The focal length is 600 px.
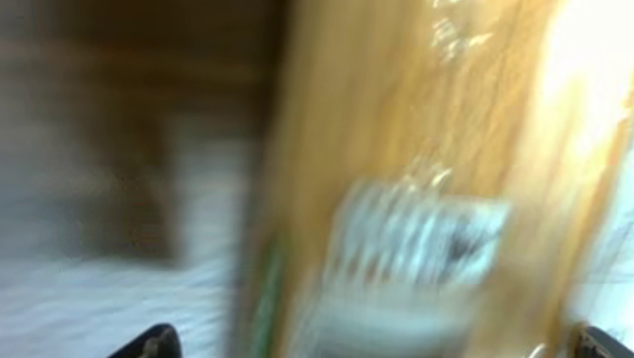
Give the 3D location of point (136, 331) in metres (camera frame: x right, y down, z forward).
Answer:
(-0.033, 0.028, 0.117)

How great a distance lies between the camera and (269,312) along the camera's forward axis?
0.377ft

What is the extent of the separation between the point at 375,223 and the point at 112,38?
5.1 cm

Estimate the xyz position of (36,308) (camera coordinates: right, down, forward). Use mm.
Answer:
(-49, 23, 112)

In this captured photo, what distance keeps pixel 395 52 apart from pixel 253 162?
33 mm

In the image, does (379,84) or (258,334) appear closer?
(379,84)

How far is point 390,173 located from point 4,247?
0.07m

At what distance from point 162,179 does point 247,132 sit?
17mm

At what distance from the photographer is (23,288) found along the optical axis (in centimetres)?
11.0

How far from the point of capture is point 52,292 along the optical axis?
0.11m

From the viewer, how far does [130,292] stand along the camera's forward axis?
114 mm

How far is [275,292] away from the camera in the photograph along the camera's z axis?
11.3 cm

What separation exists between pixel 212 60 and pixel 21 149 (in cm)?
3.3

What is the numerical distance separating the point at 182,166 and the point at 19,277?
0.110 feet

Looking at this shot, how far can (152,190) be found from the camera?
107 mm

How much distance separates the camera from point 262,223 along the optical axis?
0.11m

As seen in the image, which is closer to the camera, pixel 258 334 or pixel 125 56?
pixel 125 56

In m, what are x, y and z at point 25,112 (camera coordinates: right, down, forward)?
(-0.045, -0.011, 0.098)

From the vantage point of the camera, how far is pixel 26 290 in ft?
0.36

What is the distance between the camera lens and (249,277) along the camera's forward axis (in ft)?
0.39
